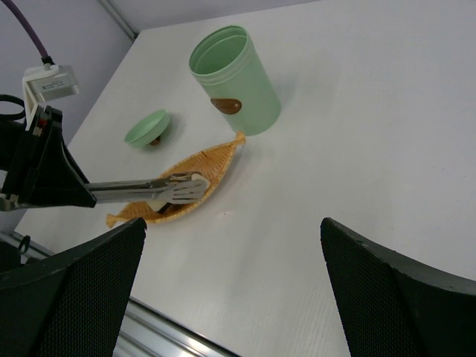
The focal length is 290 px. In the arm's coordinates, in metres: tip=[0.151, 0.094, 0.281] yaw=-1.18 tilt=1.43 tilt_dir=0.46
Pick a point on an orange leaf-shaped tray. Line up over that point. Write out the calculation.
Orange leaf-shaped tray: at (212, 161)
Where the gripper would land: (322, 300)
Offset right in the picture ≈ -0.157 m
Offset up in the picture ≈ 0.241 m
Picture right, in the arm's axes = (cos(yaw), sin(yaw)) = (cos(-1.18), sin(-1.18)) = (0.381, -0.925)
Picture up, in the arm's axes = (-sin(yaw), cos(yaw)) = (0.925, 0.381)
Move = offset right × picture right + offset up × picture up = -0.157 × (0.381, -0.925) + 0.241 × (0.925, 0.381) = (0.163, 0.237) m
Target = tip + move = (0.151, 0.094) + (0.163, 0.237) = (0.314, 0.331) m
Distance to move = √(0.163² + 0.237²) = 0.288 m
Already lined up (within 0.02 m)? 0.288 ≥ 0.02, so no
